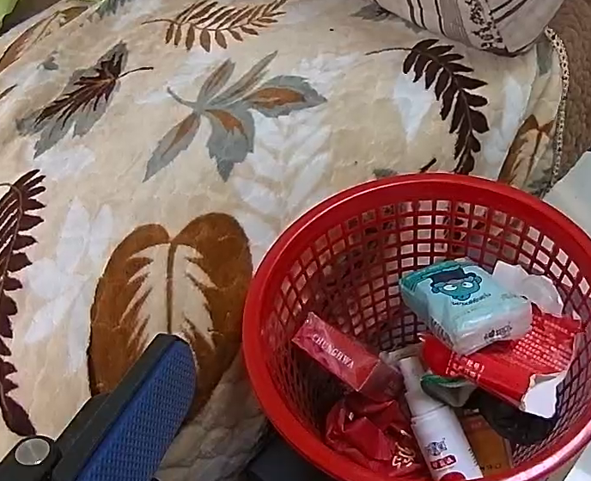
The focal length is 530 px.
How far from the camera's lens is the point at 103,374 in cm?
29.2

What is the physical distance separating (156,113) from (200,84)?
0.052m

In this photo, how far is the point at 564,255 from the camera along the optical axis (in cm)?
29.2

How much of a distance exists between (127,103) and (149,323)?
0.242m

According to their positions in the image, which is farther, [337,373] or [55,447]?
[337,373]

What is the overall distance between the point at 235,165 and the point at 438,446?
0.234 metres

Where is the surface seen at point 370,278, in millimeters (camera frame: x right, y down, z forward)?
(54, 27, 378)

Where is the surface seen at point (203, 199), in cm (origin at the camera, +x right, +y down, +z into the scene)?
(-6.4, -2.7, 36.0)

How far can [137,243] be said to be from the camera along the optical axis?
339 mm

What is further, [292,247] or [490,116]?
[490,116]

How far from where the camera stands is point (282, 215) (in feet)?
1.153

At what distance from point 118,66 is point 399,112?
312mm

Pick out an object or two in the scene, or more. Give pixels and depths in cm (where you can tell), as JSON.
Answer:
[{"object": "teal tissue pack", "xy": [466, 301], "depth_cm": 28.5}, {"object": "small white spray bottle", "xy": [444, 439], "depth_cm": 30.0}, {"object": "red cigarette box", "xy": [337, 357], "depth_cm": 30.5}, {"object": "red mesh basket", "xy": [285, 280]}, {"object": "torn red wrapper", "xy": [508, 361], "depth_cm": 27.2}]

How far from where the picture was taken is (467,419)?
0.311 metres

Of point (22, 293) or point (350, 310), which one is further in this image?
point (350, 310)

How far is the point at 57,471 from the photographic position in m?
0.073

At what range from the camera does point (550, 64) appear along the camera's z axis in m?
0.459

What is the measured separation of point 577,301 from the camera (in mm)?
285
